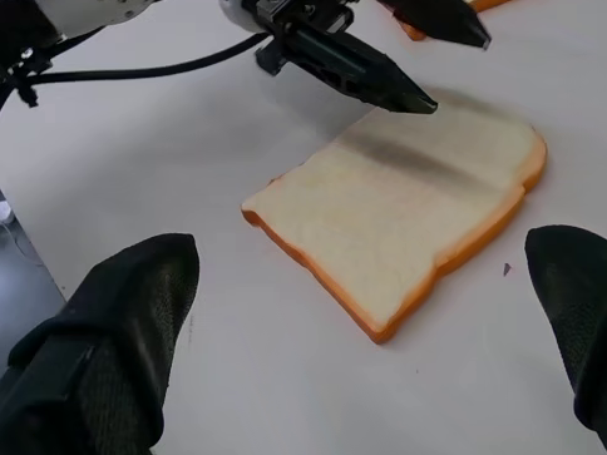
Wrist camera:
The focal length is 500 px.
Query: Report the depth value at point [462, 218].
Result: About 0.234 m from the camera.
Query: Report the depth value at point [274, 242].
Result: About 0.268 m from the camera.
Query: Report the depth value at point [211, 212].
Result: About 0.291 m from the camera.
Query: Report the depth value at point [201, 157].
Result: About 0.320 m from the camera.
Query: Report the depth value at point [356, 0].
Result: About 0.246 m from the camera.
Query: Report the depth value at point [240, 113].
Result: About 0.336 m from the camera.
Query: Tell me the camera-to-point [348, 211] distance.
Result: Roughly 0.257 m.
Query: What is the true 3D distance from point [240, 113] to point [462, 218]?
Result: My estimate is 0.173 m.
